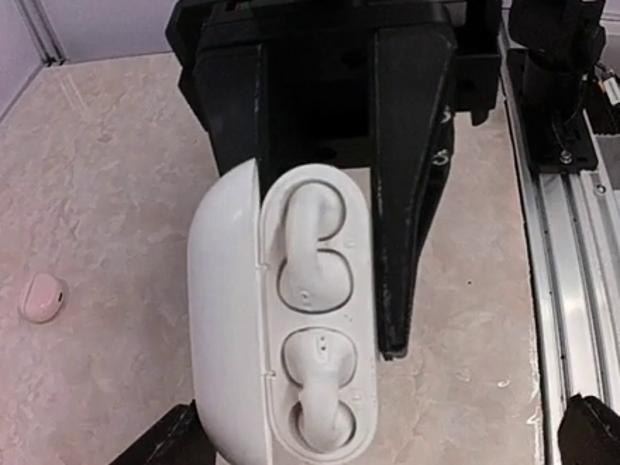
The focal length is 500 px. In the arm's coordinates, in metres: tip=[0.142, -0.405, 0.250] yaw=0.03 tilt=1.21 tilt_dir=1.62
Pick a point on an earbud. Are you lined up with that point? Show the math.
Earbud: pixel (319, 355)
Where the gripper would land, going straight down: (385, 430)
Error right in the picture ~ -0.011 m
Error up in the picture ~ 0.011 m
Picture right, in the arm's axes = (cos(yaw), sin(yaw)) = (cos(0.03), sin(0.03)) = (1.000, 0.030)
Picture up, in the arm's axes = (-sin(yaw), cos(yaw)) = (-0.030, 1.000)
Move = error right * picture right + error up * picture up = -0.011 * (1.000, 0.030) + 0.011 * (-0.030, 1.000) = (-0.011, 0.011) m
Target = tip + move = (0.142, -0.405) + (-0.011, 0.011) = (0.131, -0.394) m
Length of the move = sqrt((-0.011)**2 + 0.011**2) = 0.016 m
Lined up (within 0.02 m)? 0.016 < 0.02, so yes
